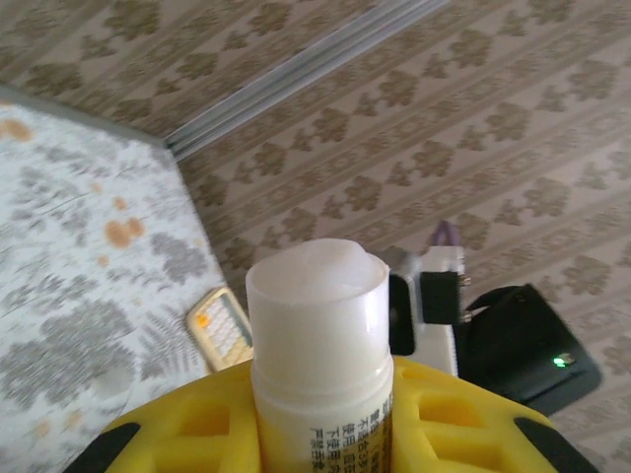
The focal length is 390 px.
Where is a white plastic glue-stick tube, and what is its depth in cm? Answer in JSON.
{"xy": [322, 369], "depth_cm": 5.6}
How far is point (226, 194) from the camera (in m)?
0.775
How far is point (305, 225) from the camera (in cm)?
73.3
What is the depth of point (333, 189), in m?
0.719
